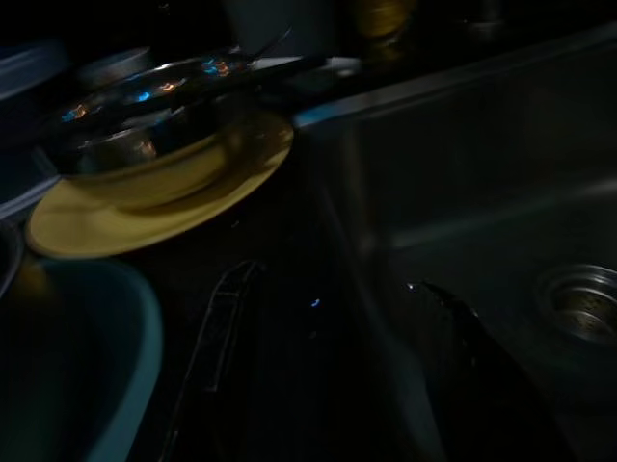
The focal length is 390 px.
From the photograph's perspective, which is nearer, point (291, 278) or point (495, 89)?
point (291, 278)

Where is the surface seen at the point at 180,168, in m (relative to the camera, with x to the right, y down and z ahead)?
(-0.086, -0.037, 0.263)

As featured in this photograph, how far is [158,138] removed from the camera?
9.75 inches

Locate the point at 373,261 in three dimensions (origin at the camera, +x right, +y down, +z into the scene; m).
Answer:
(0.083, 0.048, 0.502)

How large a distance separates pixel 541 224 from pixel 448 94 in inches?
8.65

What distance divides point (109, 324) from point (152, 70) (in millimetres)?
237

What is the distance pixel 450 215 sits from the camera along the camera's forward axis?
20.58 inches

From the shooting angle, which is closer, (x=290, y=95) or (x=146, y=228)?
(x=146, y=228)

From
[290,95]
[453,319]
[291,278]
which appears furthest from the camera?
[290,95]

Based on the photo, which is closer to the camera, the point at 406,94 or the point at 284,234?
the point at 284,234

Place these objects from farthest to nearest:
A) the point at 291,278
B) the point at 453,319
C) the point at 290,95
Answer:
the point at 290,95 > the point at 291,278 > the point at 453,319

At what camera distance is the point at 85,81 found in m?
0.417

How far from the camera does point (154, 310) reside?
0.614ft

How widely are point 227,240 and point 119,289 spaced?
70 millimetres

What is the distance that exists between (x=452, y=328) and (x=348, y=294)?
0.115 meters

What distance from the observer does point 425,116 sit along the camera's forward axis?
1.465 ft

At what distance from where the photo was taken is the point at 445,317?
8.6 centimetres

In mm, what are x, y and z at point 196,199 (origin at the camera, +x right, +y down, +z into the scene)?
(-81, -17, 284)

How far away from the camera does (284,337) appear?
17.9 centimetres

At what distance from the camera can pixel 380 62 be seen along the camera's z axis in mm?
475

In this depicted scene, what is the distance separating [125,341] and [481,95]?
1.442 feet

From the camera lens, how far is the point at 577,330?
1.378 feet

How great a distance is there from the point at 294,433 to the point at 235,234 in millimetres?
142
